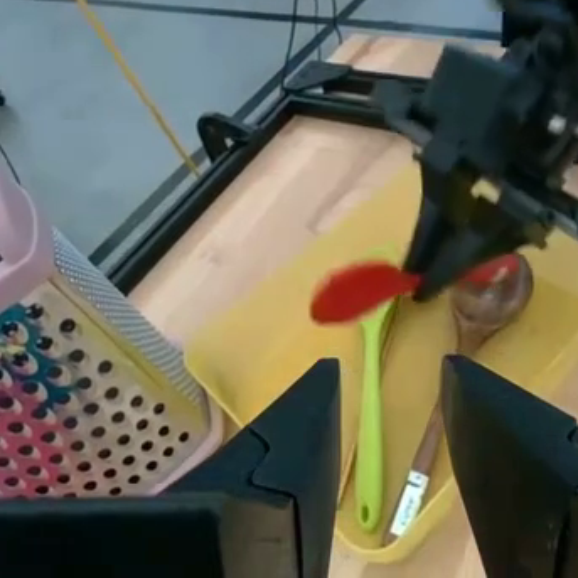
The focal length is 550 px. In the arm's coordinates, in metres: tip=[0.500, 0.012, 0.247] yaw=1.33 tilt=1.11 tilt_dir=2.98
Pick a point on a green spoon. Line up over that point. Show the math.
Green spoon: at (371, 400)
Going straight down, the gripper lands: below the picture
Offset right in the picture ≈ -0.020 m
Offset up in the picture ≈ 0.134 m
Picture right, in the arm's axes = (cos(yaw), sin(yaw)) = (cos(1.33), sin(1.33)) = (0.238, 0.971)
Picture up, in the arm's axes = (-sin(yaw), cos(yaw)) = (-0.971, 0.238)
Move = offset right × picture right + offset up × picture up = -0.020 × (0.238, 0.971) + 0.134 × (-0.971, 0.238) = (-0.135, 0.012) m
New position = tip + move = (0.500, 0.012) + (-0.135, 0.012) = (0.365, 0.024) m
Distance to move = √((-0.135)² + 0.012²) = 0.136 m
Lined up before moving (within 0.02 m)? 0.136 ≥ 0.02, so no
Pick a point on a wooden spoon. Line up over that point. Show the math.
Wooden spoon: at (476, 305)
Going straight down, the gripper lands: below the picture
Offset right in the picture ≈ 0.059 m
Offset up in the picture ≈ 0.195 m
Picture right, in the arm's axes = (cos(yaw), sin(yaw)) = (cos(1.33), sin(1.33)) = (0.238, 0.971)
Picture up, in the arm's axes = (-sin(yaw), cos(yaw)) = (-0.971, 0.238)
Move = offset right × picture right + offset up × picture up = 0.059 × (0.238, 0.971) + 0.195 × (-0.971, 0.238) = (-0.175, 0.104) m
New position = tip + move = (0.500, 0.012) + (-0.175, 0.104) = (0.325, 0.116) m
Distance to move = √((-0.175)² + 0.104²) = 0.204 m
Lined up before moving (within 0.02 m)? 0.204 ≥ 0.02, so no
